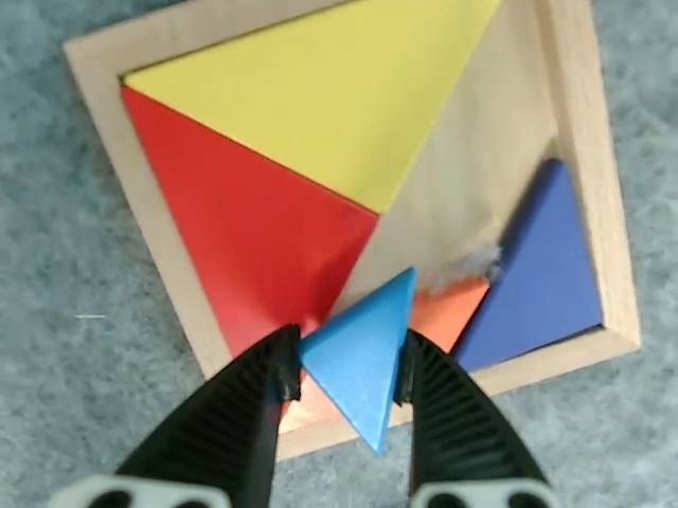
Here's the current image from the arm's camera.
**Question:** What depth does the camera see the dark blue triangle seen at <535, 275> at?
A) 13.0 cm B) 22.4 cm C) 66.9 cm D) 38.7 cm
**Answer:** A

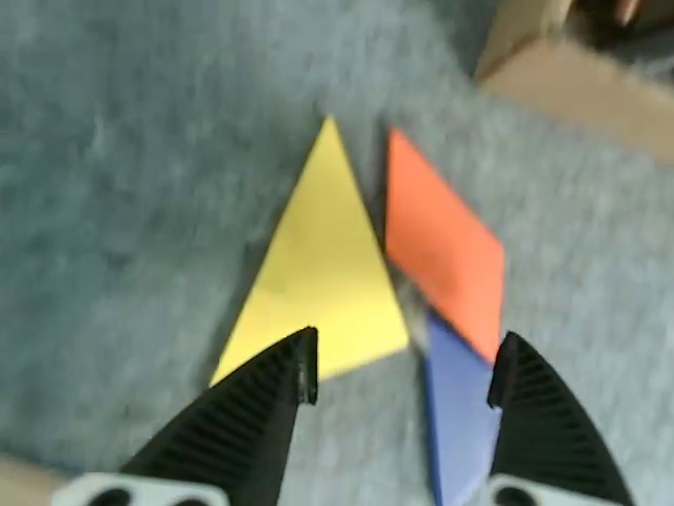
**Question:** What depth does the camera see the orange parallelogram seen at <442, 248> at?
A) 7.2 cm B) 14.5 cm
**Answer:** B

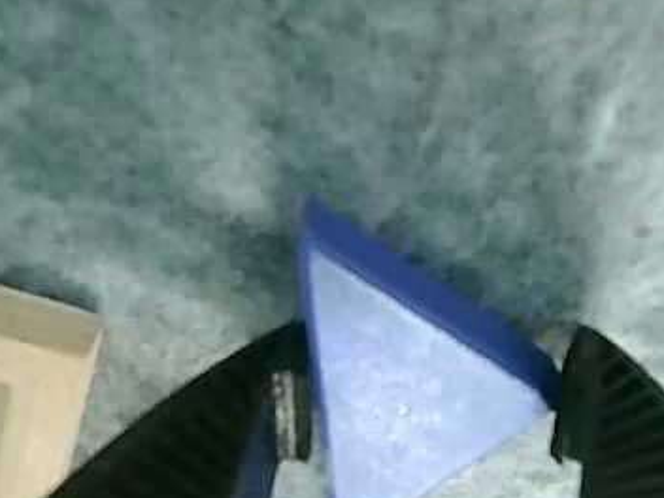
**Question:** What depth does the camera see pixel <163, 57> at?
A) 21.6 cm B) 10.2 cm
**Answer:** B

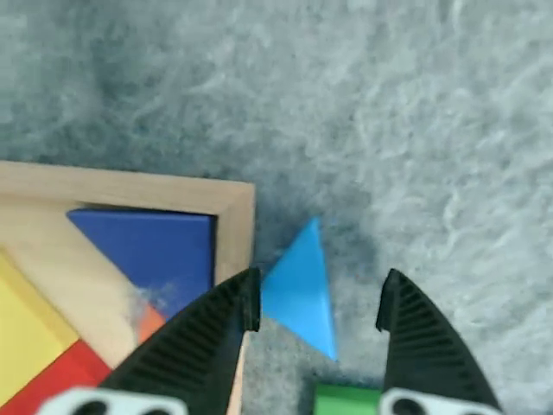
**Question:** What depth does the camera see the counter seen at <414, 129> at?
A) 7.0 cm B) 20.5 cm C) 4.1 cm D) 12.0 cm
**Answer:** D

